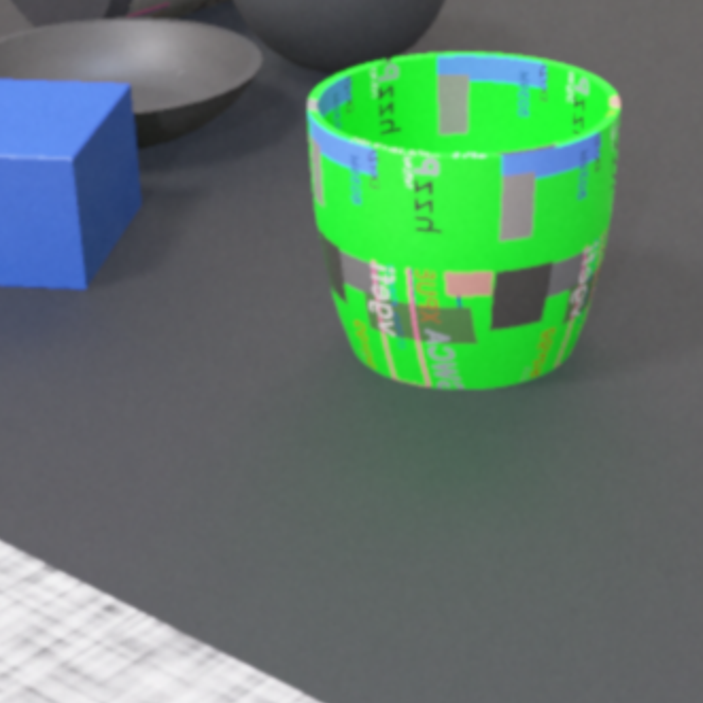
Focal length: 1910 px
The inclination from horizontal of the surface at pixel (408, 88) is 89 degrees.
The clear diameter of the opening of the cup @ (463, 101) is 6.0 centimeters.
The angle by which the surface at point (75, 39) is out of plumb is 35 degrees.
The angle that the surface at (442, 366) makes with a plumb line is 18 degrees.
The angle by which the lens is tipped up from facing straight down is 64 degrees.
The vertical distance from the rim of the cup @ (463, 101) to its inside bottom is 4.9 centimeters.
